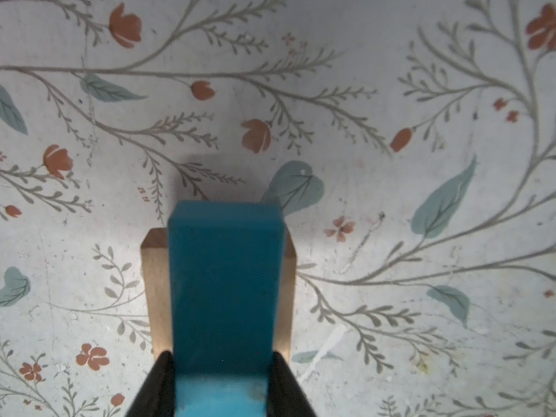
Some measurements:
Prompt: What distance separates the blue plank at pixel <224, 274> from the camera, in millimetres?
Response: approximately 73 millimeters

Prompt: What's the distance from my viewpoint to the point at <332, 18>, in millimetres?
Response: approximately 98 millimeters

Prompt: What's the z-distance of the point at <354, 222> from the camera, in millimetres?
Response: approximately 124 millimeters

Prompt: What's the z-distance of the point at <256, 13> from the camera, in millimetres?
Response: approximately 93 millimeters

Prompt: Need the closer of the point at <361, 193> and the point at <80, 109> to the camera.
Response: the point at <80, 109>

Prompt: Need to know how much deeper the point at <382, 116> is than the point at <227, 290>. (in millimetres)
Response: approximately 36 millimeters

